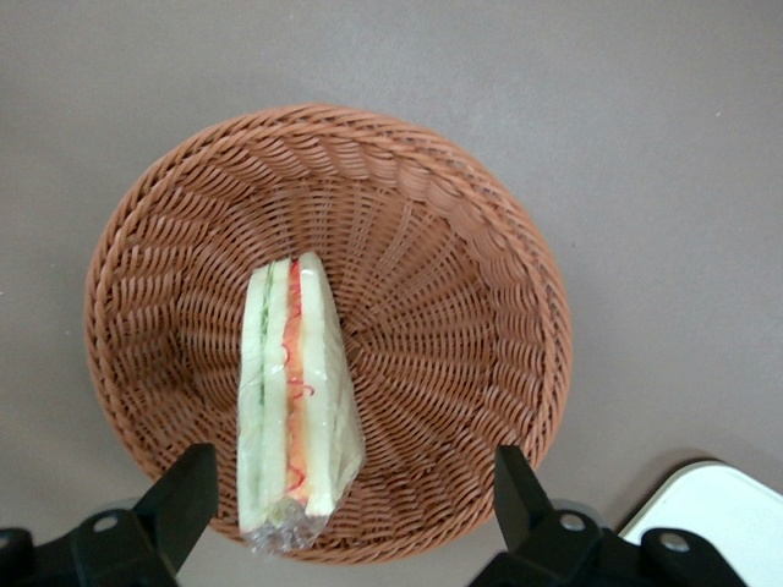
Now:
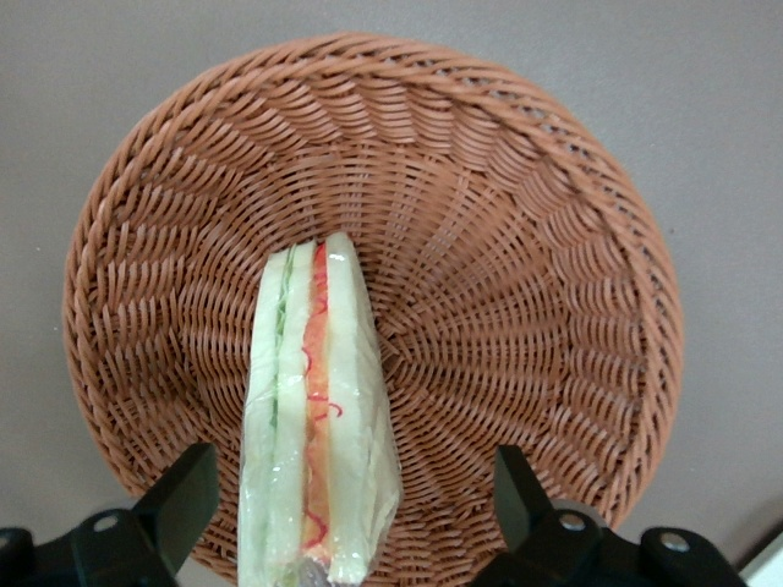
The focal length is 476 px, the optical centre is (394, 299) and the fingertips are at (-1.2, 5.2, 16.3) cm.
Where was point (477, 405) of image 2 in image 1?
[425, 386]
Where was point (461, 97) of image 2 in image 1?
[399, 153]
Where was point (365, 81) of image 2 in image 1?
[326, 138]
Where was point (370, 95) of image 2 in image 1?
[330, 147]
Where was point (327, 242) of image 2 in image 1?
[300, 260]
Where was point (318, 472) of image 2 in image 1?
[297, 436]
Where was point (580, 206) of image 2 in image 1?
[492, 231]
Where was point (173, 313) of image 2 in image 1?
[172, 318]
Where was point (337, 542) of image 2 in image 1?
[311, 485]
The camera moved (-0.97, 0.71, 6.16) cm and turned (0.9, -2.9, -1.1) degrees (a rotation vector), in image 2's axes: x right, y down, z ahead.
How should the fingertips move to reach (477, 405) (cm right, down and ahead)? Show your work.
Match in image 1: (425, 386)
Lens distortion: small
Corrected for the turn = (425, 386) rotated by (-0.9, 2.9, 1.1) degrees = (448, 395)
Shift in x = 448 − 477 = -29 px
Pixels from centre = 448 − 394 = 54 px
Depth = (focal length × move right − pixels from centre × move ahead) / shift = (476 × (-0.97) − 54 × 6.16) / (-29) = (-461.72 − 332.64) / (-29) = -794.36 / (-29) = 27.4 cm
Right of the camera = (x − centre x) × depth / focal length = (477 − 394) × 27.4 / 476 = 4.8 cm
Down from the camera = (y − centre y) × depth / focal length = (405 − 299) × 27.4 / 476 = 6.1 cm
Offset = (right, down, depth) − fingertips = (4.8, 6.1, 27.4) − (-1.2, 5.2, 16.3) = (6.0, 0.9, 11.1) cm
Between the fingers? no
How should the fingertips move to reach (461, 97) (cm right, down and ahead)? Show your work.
Match in image 1: (399, 153)
Lens distortion: small
Corrected for the turn = (399, 153) rotated by (-0.9, 2.9, 1.1) degrees = (426, 161)
Shift in y = 161 − 97 = 64 px
Pixels from centre = 161 − 299 = -138 px
Depth = (focal length × move down − pixels from centre × move ahead) / shift = (476 × 0.71 − (-138) × 6.16) / 64 = (337.96 − (-850.08)) / 64 = 1188.04 / 64 = 18.6 cm
Right of the camera = (x − centre x) × depth / focal length = (461 − 394) × 18.6 / 476 = 2.6 cm
Down from the camera = (y − centre y) × depth / focal length = (97 − 299) × 18.6 / 476 = -7.9 cm
Offset = (right, down, depth) − fingertips = (2.6, -7.9, 18.6) − (-1.2, 5.2, 16.3) = (3.8, -13.1, 2.3) cm
Between the fingers? no
